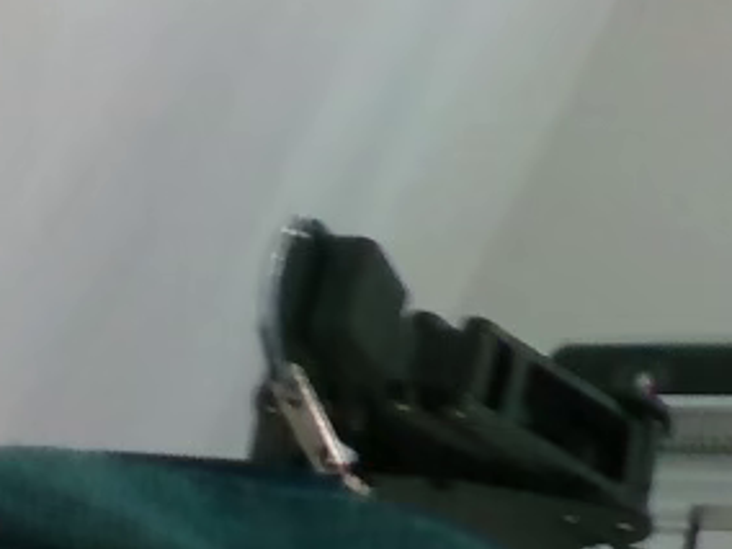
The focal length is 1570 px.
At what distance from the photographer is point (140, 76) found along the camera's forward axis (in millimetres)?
885

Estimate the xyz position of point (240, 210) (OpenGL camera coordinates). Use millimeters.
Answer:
(-84, 43, -1081)

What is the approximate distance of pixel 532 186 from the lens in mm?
1744

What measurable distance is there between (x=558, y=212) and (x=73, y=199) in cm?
93.5

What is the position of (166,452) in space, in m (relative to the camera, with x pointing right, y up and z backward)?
(-0.145, -0.130, -1.148)

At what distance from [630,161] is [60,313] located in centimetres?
95.5

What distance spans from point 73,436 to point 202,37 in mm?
266

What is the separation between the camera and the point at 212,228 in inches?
41.55

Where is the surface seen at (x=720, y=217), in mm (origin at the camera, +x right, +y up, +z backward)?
(388, 63, -1709)

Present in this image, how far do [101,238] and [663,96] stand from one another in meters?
0.97

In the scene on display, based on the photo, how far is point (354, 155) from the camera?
48.53 inches

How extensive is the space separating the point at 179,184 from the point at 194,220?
0.05 meters

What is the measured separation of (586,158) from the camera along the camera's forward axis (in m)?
1.75

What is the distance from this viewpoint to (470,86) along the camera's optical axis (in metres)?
1.42

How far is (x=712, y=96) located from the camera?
174.0cm

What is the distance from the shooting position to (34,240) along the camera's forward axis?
861 mm

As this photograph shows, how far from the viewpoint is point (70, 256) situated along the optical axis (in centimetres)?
90.4
